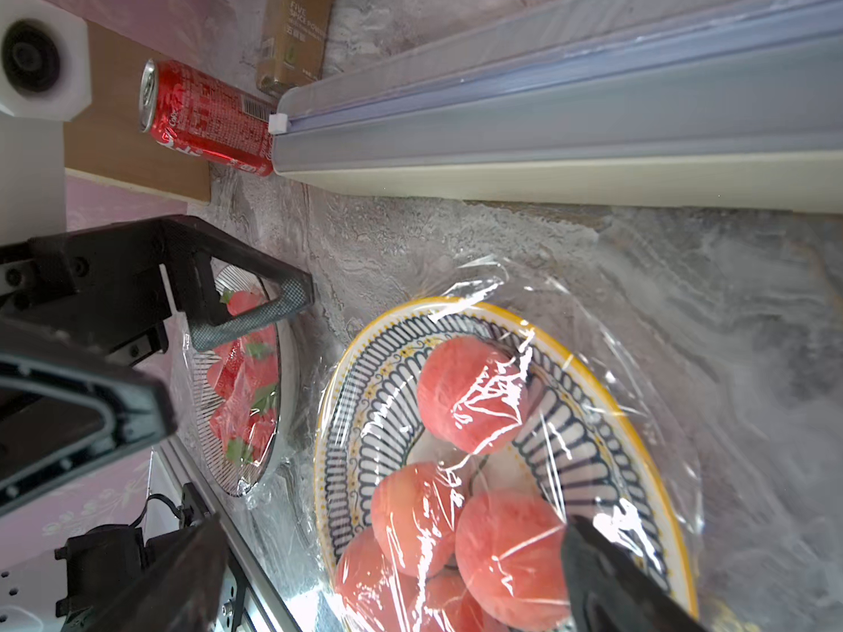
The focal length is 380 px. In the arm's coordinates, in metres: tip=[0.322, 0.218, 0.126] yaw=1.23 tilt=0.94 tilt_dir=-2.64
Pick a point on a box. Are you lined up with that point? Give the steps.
Box: pixel (282, 39)
Spot straight below the gripper: (560, 465)
Error right in the image ≈ -0.198 m
Error up in the image ≈ 0.286 m
Image right, in the arm's axes = (cos(yaw), sin(yaw)) = (cos(1.23), sin(1.23)) = (0.334, 0.942)
Image up, in the arm's axes = (-sin(yaw), cos(yaw)) = (-0.942, 0.334)
Move = error right × image right + error up × image up = -0.198 × (0.334, 0.942) + 0.286 × (-0.942, 0.334) = (-0.336, -0.091) m
Target = tip + move = (0.322, 0.218) + (-0.336, -0.091) = (-0.014, 0.127) m
Length of the move = √((-0.336)² + (-0.091)²) = 0.348 m
Lined up (within 0.02 m)? 0.348 ≥ 0.02, so no
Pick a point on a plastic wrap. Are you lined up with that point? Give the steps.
Plastic wrap: pixel (495, 421)
Spot straight below the gripper: (560, 465)
Error right in the image ≈ -0.016 m
Error up in the image ≈ 0.019 m
Image right, in the arm's axes = (cos(yaw), sin(yaw)) = (cos(1.23), sin(1.23)) = (0.334, 0.942)
Image up, in the arm's axes = (-sin(yaw), cos(yaw)) = (-0.942, 0.334)
Move = error right × image right + error up × image up = -0.016 × (0.334, 0.942) + 0.019 × (-0.942, 0.334) = (-0.023, -0.009) m
Target = tip + move = (0.322, 0.218) + (-0.023, -0.009) = (0.299, 0.209) m
Length of the move = √((-0.023)² + (-0.009)²) = 0.025 m
Lined up (within 0.02 m)? 0.025 ≥ 0.02, so no
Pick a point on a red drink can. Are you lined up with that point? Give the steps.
Red drink can: pixel (199, 115)
Spot straight below the gripper: (560, 465)
Error right in the image ≈ -0.259 m
Error up in the image ≈ 0.234 m
Image right, in the arm's axes = (cos(yaw), sin(yaw)) = (cos(1.23), sin(1.23)) = (0.334, 0.942)
Image up, in the arm's axes = (-sin(yaw), cos(yaw)) = (-0.942, 0.334)
Move = error right × image right + error up × image up = -0.259 × (0.334, 0.942) + 0.234 × (-0.942, 0.334) = (-0.307, -0.166) m
Target = tip + move = (0.322, 0.218) + (-0.307, -0.166) = (0.015, 0.052) m
Length of the move = √((-0.307)² + (-0.166)²) = 0.349 m
Lined up (within 0.02 m)? 0.349 ≥ 0.02, so no
